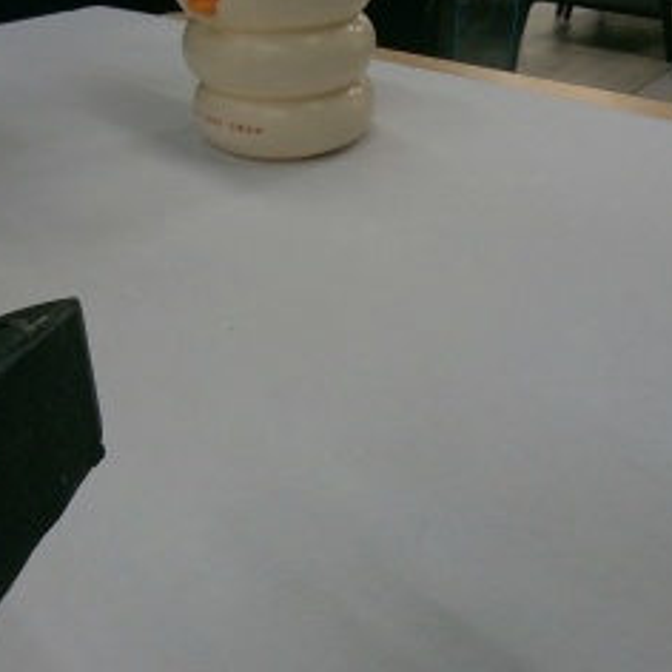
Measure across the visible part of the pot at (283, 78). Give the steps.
True size ≈ 8.8 cm
Edge pixels: (195, 74), (365, 74)
Size in the image = 365 - 195 = 170 px
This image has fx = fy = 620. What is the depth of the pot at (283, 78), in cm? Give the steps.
Depth = focal length · true size / size in the image = 620 · 8.8 / 170 = 32.1 cm
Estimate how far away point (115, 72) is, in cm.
46.8
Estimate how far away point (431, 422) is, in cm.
18.5
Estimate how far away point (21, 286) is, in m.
0.244
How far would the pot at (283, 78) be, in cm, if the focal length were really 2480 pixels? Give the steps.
Depth = focal length · true size / size in the image = 2480 · 8.8 / 170 = 128.4 cm
